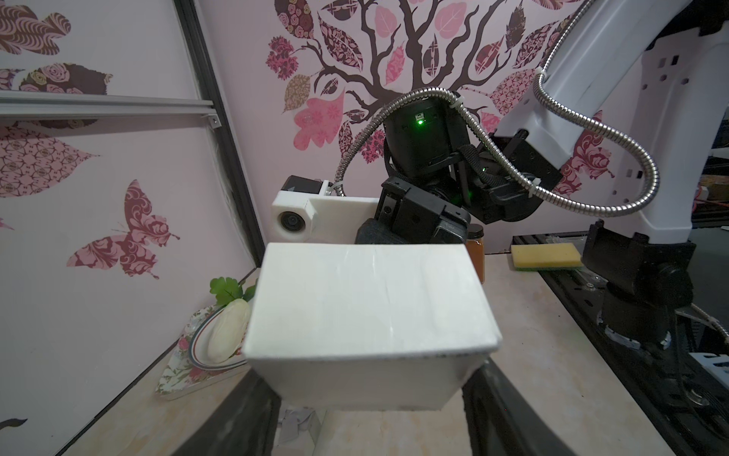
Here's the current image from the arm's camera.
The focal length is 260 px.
To point right at the white box near 373,330, I need to shift 0 centimetres right and 3 centimetres up.
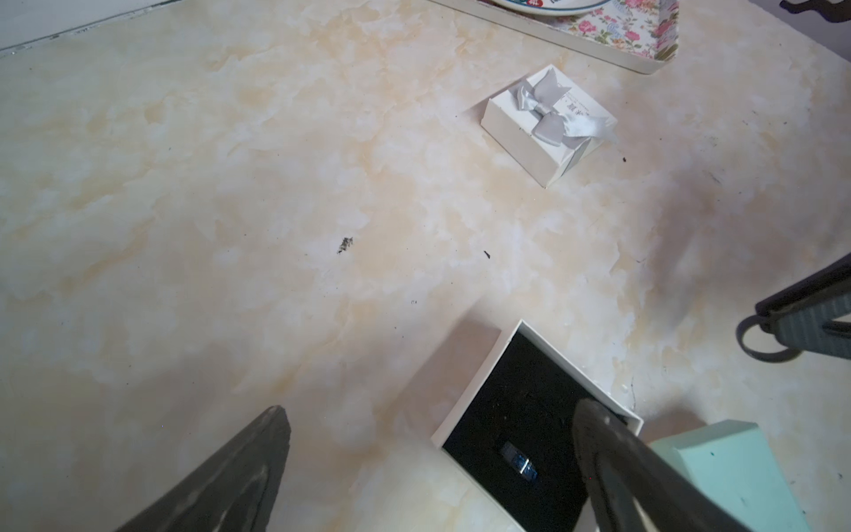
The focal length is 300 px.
To point right at the floral tray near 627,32, I need to shift 21 centimetres right and 14 centimetres up.
